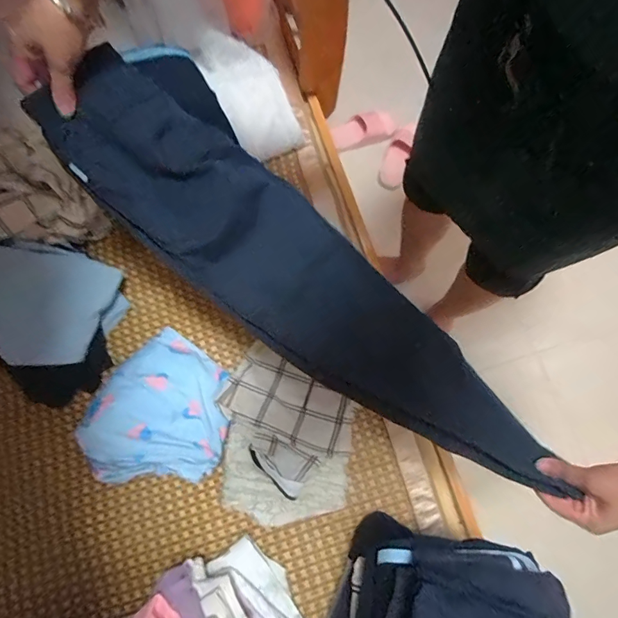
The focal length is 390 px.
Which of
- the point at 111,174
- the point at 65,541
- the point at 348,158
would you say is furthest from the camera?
the point at 348,158

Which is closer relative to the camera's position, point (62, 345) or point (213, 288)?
point (213, 288)

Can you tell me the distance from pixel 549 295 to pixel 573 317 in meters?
0.081

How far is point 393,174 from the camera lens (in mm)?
1210

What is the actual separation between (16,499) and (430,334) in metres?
0.689

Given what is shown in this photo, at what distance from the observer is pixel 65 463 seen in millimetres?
642

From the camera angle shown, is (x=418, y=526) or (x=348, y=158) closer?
(x=418, y=526)

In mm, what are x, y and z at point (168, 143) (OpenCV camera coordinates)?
(-166, -194, 457)

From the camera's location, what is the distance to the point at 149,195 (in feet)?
1.495

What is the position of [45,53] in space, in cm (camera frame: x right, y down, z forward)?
(-26.2, -25.4, 38.6)

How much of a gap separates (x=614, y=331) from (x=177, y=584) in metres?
1.100

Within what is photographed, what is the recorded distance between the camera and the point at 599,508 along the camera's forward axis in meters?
0.380

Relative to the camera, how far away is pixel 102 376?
2.224 feet

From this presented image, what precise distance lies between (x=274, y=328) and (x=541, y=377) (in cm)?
86.1

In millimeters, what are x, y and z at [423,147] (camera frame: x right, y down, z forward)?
(192, -271, 652)

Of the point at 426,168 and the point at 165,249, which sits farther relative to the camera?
the point at 426,168

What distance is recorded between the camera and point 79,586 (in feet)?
1.972

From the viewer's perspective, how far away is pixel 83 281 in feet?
2.217

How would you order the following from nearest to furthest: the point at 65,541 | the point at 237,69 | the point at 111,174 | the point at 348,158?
the point at 111,174 < the point at 65,541 < the point at 237,69 < the point at 348,158

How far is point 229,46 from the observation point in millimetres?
811

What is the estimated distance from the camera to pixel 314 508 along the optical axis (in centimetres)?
60.3

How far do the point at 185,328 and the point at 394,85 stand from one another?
0.994 meters

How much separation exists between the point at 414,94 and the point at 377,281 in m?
0.975
